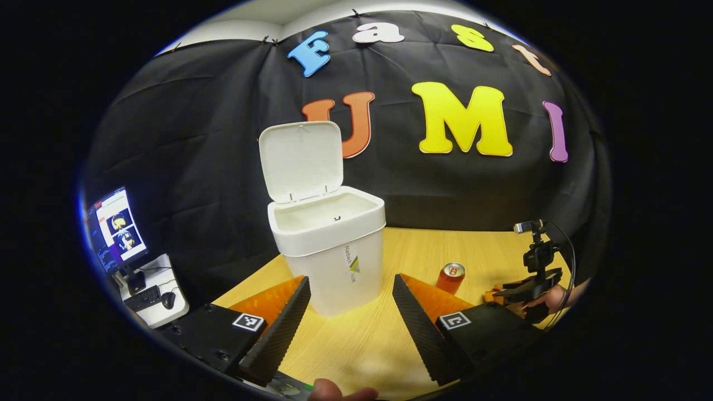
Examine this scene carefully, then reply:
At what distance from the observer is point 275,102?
2.070 feet

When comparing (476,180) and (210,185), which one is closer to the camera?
(476,180)

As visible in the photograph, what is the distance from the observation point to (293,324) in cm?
8.8

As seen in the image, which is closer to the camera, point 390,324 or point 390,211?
point 390,324

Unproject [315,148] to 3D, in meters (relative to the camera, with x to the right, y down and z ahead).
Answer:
(-0.090, -0.149, 0.383)

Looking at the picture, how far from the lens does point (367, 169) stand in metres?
0.663

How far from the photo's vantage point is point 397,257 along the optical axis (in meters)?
0.575

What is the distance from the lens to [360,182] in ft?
2.291

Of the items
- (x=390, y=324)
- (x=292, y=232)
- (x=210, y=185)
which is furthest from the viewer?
(x=210, y=185)

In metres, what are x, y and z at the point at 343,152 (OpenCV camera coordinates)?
(-0.044, -0.234, 0.669)

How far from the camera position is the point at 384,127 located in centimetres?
57.1

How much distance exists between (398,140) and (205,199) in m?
0.852

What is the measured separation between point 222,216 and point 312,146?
636 mm

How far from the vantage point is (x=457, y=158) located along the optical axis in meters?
0.519

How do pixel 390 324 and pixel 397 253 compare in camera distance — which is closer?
pixel 390 324

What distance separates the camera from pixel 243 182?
2.347 ft

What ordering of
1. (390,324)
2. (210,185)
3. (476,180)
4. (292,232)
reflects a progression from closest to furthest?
(292,232) < (390,324) < (476,180) < (210,185)

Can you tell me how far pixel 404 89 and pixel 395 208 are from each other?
518 millimetres

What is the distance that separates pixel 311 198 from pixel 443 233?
1.796 feet

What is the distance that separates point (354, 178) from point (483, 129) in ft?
1.764

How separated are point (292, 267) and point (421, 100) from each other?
2.154 feet

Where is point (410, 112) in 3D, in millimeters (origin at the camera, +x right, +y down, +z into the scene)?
(191, -364, 513)

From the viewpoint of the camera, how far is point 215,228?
649mm
